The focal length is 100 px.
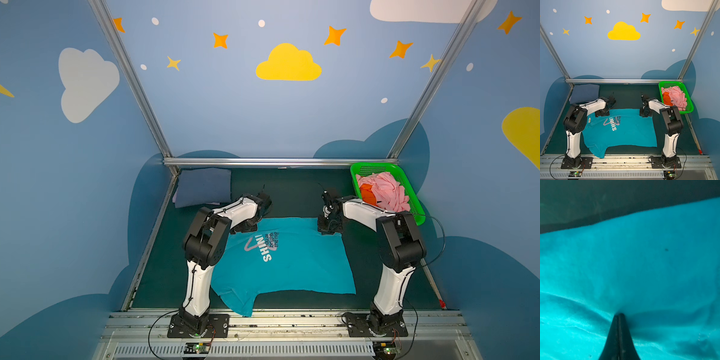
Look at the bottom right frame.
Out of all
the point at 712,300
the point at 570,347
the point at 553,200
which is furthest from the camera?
the point at 570,347

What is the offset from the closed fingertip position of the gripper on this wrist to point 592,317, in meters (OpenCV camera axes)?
(-0.022, -0.004, 0.000)

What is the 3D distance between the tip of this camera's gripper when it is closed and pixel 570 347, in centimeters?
7.6

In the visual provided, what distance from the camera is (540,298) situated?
3.48 inches

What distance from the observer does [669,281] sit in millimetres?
80

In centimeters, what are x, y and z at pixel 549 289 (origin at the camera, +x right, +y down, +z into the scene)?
(-7.3, 1.7, 8.2)

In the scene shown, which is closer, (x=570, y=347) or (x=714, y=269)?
(x=714, y=269)

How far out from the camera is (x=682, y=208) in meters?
0.065

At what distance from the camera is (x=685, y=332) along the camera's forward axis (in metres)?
0.095

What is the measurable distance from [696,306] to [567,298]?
108mm

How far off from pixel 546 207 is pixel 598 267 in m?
0.056

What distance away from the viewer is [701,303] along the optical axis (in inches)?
3.33

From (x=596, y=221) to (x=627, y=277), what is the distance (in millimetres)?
45

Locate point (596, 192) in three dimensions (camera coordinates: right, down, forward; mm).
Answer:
(-22, -47, 61)

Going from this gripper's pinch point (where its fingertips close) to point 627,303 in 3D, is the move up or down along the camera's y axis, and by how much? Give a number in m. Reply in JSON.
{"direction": "up", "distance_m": 0.020}

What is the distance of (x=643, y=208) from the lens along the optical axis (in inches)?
2.56

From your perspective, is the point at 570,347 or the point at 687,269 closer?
the point at 687,269

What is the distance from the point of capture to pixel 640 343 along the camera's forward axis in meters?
0.102

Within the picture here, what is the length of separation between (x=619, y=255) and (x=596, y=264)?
0.065 feet

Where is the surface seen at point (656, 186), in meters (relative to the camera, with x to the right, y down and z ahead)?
(0.015, -0.047, 0.061)

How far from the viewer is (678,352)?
10.4 cm

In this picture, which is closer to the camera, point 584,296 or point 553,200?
point 553,200

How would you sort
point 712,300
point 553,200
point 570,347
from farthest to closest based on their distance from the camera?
point 570,347, point 712,300, point 553,200

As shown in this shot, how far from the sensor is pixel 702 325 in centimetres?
9.2

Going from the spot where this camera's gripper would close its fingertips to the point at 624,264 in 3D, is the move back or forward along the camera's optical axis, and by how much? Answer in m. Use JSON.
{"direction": "back", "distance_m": 0.019}

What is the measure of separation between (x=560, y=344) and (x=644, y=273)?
5.21 inches
